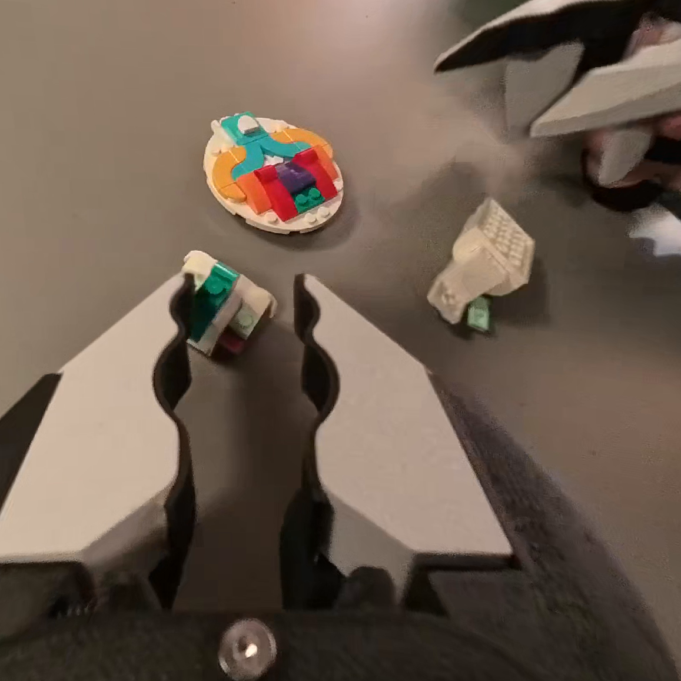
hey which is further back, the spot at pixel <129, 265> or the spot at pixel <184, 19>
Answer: The spot at pixel <184, 19>, by depth.
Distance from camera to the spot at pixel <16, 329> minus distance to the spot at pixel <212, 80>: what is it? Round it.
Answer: Something like -4 inches.
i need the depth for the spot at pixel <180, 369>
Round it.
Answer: Around 4 inches.
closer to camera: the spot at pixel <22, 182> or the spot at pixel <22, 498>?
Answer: Going with the spot at pixel <22, 498>.
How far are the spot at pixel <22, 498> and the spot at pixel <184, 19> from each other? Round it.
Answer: Around 11 inches, point to point.
